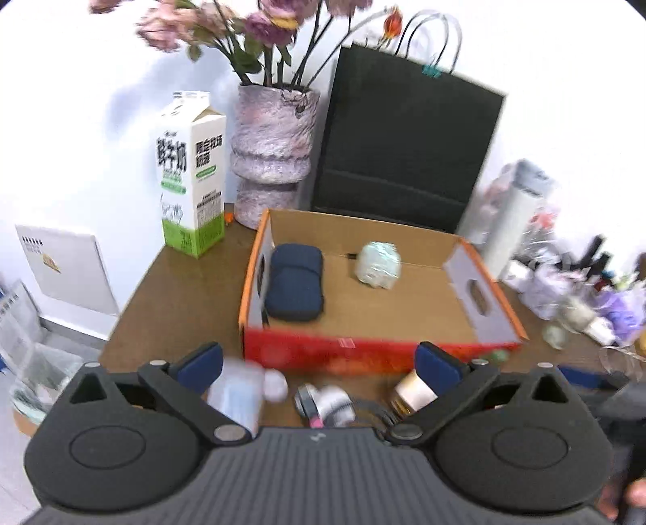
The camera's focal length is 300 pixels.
If the white roll and the pale green wrapped packet located at column 379, row 265 swapped places, would the white roll look smaller to the camera afterward? Answer: yes
Seen from the camera, which direction should I sweep my arm to get from the cream tube over to the dark blue pouch: left or right? Answer: left
In a NumPy image array indexed as img[row, col] with row 0 at the top, is the row index of the white roll smaller than that of the pale green wrapped packet located at column 379, row 265? Answer: no
